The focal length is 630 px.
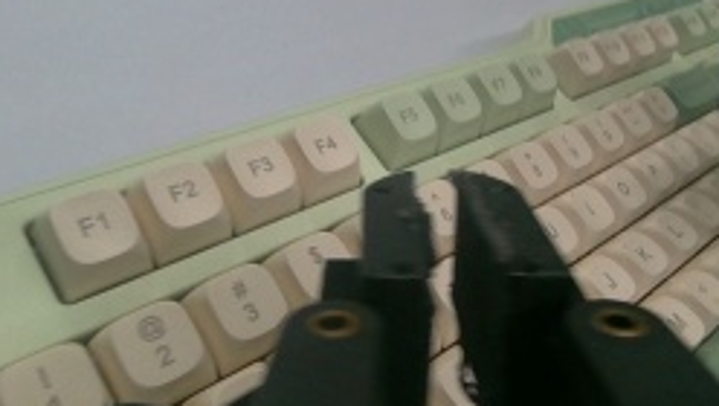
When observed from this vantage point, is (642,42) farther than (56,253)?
Yes

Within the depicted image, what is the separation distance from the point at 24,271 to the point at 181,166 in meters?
0.036

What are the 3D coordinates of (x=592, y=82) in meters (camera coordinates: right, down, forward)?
(0.081, -0.042, 0.218)

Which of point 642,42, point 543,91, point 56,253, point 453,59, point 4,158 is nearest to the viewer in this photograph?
point 56,253

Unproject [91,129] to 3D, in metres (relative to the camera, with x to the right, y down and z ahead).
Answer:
(-0.078, -0.021, 0.184)

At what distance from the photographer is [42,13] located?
207mm

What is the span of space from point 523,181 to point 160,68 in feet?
0.399

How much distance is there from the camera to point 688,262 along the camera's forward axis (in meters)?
0.189

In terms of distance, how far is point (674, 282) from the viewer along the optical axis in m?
0.177

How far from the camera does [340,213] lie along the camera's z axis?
0.153 meters

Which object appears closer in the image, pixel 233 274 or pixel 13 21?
pixel 233 274

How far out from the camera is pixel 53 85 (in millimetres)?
190

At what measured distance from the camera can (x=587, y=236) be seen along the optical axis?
0.173 metres

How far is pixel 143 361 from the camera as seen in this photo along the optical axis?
111mm

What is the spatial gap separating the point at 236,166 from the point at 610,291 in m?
0.100

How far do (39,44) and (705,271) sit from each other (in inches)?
8.38

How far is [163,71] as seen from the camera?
0.207 metres

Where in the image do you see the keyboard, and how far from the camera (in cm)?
[192, 204], 13.1 cm
